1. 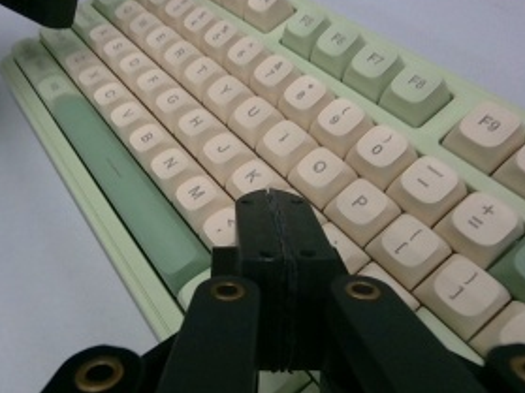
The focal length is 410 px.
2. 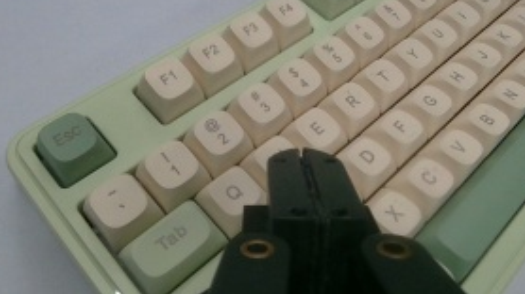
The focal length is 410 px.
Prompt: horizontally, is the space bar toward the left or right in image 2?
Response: right

